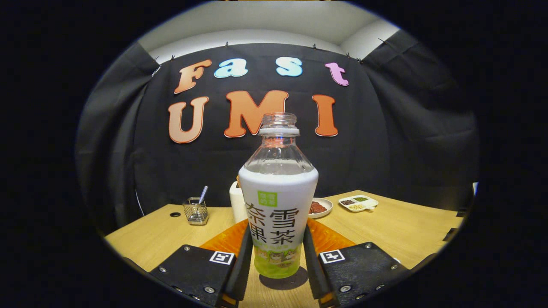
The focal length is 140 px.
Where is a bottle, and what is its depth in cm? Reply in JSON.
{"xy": [278, 173], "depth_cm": 8.4}
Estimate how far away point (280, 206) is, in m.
0.085
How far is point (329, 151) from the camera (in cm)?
75.8
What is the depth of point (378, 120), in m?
0.864
